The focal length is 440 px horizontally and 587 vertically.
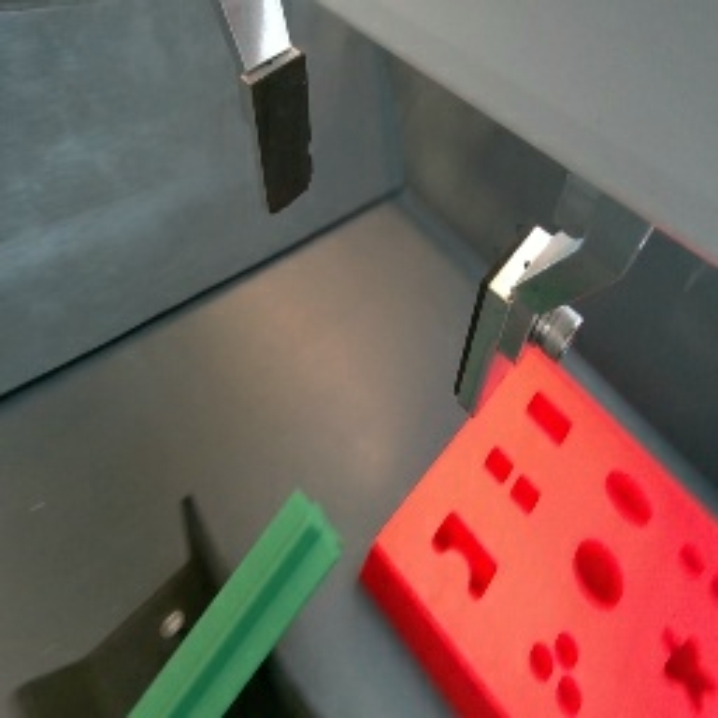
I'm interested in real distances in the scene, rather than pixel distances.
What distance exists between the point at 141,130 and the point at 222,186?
0.260 ft

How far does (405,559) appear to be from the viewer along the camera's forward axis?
0.285 meters

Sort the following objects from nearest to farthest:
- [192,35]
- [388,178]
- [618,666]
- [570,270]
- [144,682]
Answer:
[570,270]
[144,682]
[618,666]
[192,35]
[388,178]

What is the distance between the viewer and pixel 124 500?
315 millimetres

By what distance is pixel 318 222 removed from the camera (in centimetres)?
50.4

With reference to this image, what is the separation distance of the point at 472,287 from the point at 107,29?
0.410 m

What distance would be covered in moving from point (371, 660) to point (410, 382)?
0.194 m

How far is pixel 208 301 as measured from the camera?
42.4 cm

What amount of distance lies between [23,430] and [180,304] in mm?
145

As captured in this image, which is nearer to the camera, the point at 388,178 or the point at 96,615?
the point at 96,615

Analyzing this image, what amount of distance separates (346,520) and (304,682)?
0.092 m

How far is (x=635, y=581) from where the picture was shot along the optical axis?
31.2 centimetres

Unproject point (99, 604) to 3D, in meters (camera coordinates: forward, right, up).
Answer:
(0.280, -0.162, -0.119)

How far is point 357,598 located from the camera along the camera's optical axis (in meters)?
0.316

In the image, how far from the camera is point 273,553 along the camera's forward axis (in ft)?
0.712

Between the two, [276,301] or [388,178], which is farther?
[388,178]

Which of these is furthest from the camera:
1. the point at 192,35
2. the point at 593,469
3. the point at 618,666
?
the point at 192,35

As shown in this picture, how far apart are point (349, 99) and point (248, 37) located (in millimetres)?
434

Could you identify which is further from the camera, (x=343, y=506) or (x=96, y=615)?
(x=343, y=506)

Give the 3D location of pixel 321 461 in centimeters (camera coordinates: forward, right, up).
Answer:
(36.5, -2.5, -6.4)

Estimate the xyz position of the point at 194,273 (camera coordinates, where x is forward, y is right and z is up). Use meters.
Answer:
(0.416, -0.149, 0.061)

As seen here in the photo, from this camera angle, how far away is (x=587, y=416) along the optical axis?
38.5cm

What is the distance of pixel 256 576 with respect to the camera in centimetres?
21.7
